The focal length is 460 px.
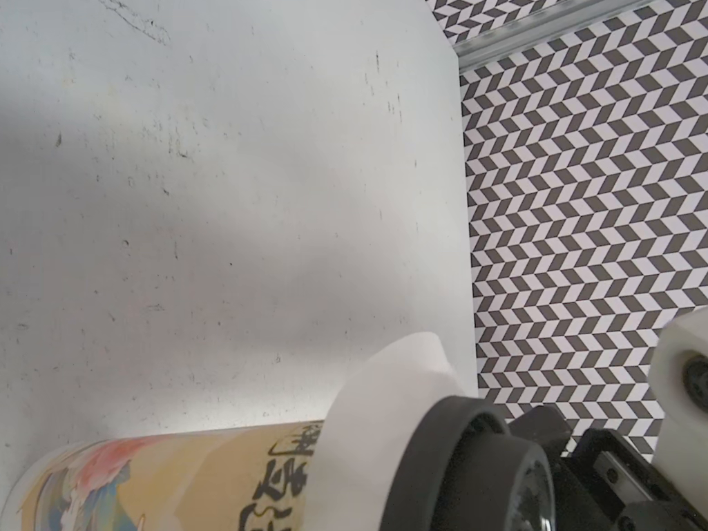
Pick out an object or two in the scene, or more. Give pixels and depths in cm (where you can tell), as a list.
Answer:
- leak-proof paper (360, 442)
- milk tea cup (159, 514): 11.4 cm

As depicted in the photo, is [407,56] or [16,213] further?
[407,56]

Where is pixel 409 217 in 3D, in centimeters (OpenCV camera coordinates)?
(6.9, -5.1, 59.9)

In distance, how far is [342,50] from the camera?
1.580ft

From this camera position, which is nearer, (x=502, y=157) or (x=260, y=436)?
(x=260, y=436)

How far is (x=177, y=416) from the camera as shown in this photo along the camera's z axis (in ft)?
0.797

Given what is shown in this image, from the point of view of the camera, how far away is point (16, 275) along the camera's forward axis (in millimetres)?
186

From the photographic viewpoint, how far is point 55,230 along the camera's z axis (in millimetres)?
204

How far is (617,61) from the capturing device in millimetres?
758

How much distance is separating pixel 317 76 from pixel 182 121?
0.590ft

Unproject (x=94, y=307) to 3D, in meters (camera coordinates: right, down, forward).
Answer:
(-0.123, 0.019, 0.213)

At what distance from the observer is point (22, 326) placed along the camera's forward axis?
18.4 cm

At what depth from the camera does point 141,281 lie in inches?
9.37

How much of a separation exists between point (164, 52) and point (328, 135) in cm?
17.9

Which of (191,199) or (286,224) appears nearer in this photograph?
(191,199)

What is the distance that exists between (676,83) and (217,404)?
2.514 feet

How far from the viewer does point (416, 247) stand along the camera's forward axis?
60.8 cm

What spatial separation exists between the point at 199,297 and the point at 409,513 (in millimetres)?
217
